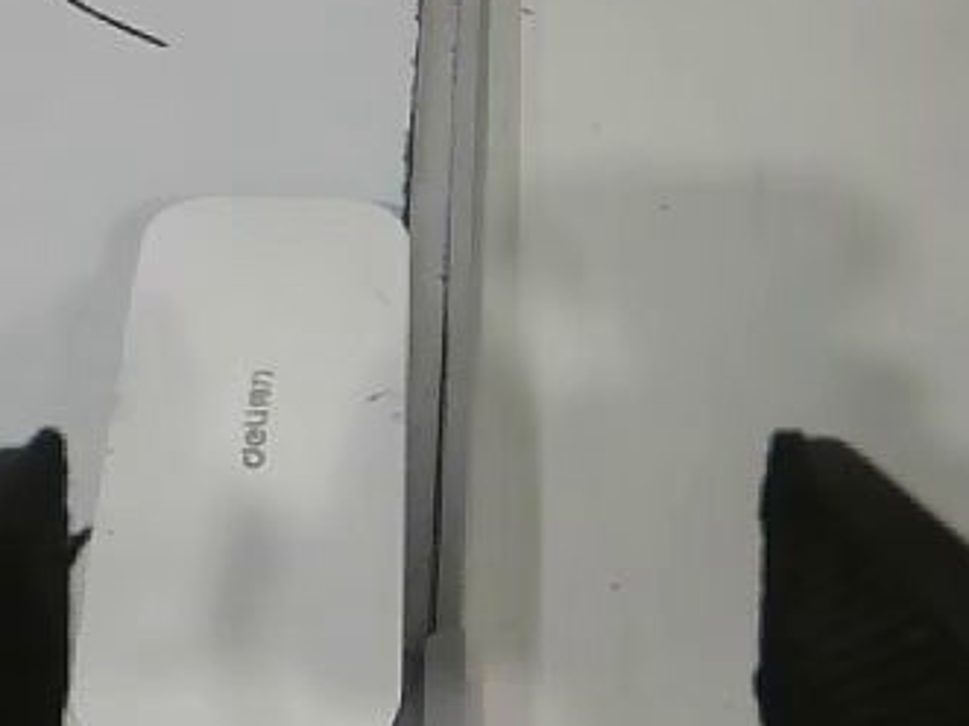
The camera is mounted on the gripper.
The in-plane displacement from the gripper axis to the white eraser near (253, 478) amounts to 3 centimeters left and 8 centimeters down.
